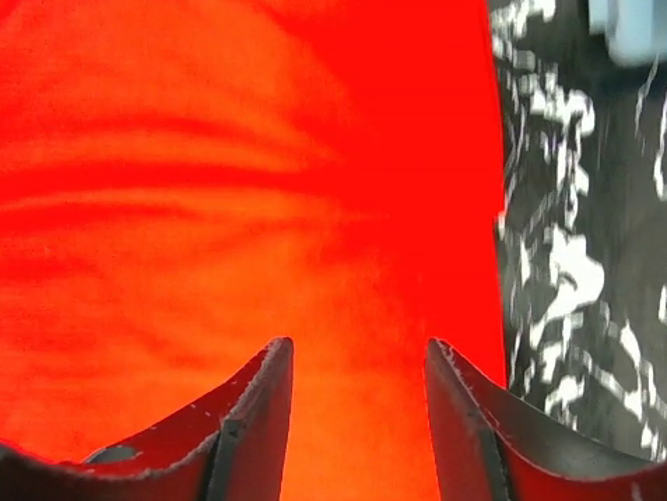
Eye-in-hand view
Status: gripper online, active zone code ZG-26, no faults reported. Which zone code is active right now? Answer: The active zone code is ZG-26.
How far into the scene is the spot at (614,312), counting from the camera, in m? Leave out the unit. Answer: 0.267
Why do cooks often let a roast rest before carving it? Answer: Resting helps the meat hold on to its juices when it is cut.
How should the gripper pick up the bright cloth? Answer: Pinch a fold or edge gently.
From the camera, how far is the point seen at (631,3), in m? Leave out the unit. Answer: 0.218
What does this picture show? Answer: It shows a bright red-orange piece of fabric on a black surface with white marbling, with two dark gripper fingers in front of it.
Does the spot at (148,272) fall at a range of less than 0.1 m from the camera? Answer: No
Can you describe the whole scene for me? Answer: A vivid red-orange cloth with soft wrinkles covers most of the view, lying on a black surface with white marble-like veins. Two dark gripper fingers reach in from the bottom, and part of a pale blue-grey item shows in the top right corner.
